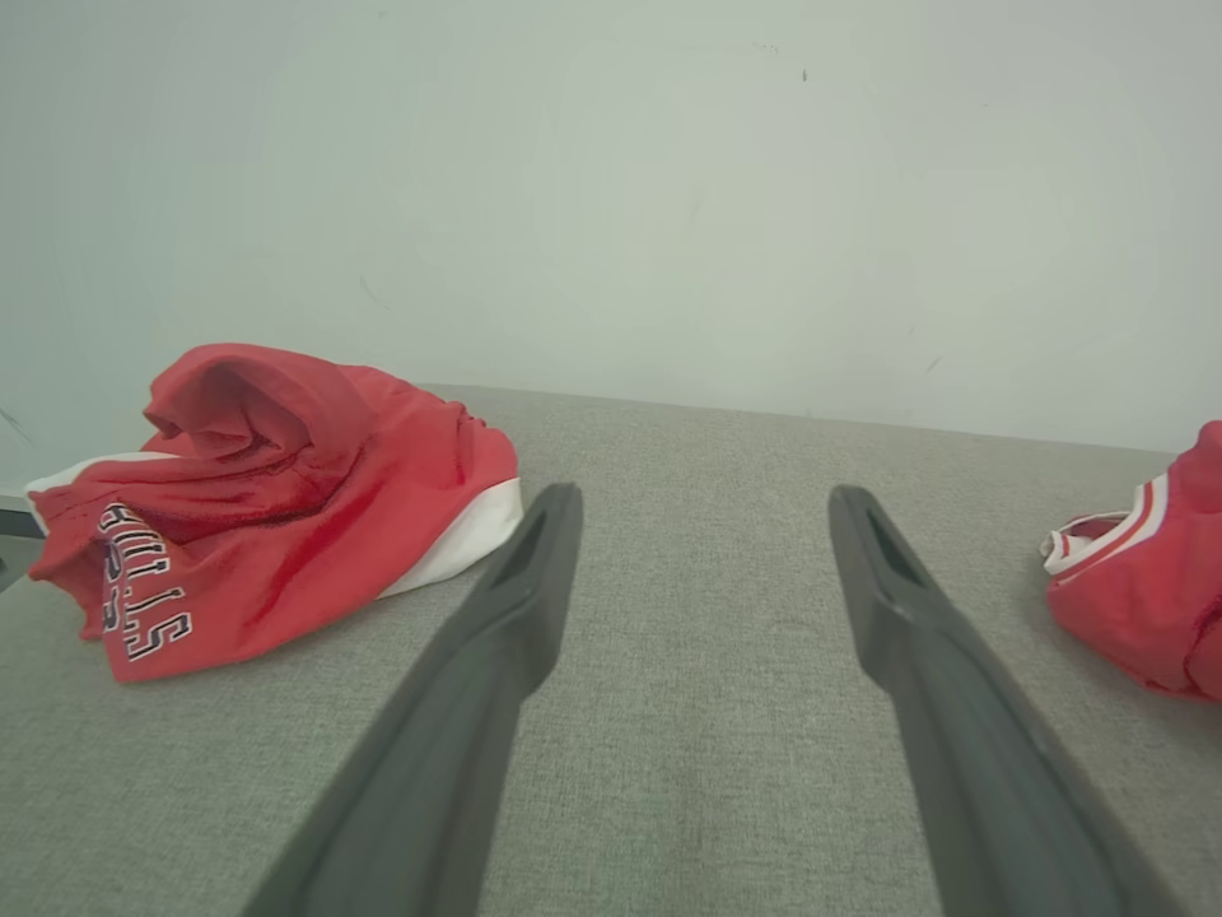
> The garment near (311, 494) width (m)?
0.111 m
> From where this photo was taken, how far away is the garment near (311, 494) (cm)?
26.0 cm
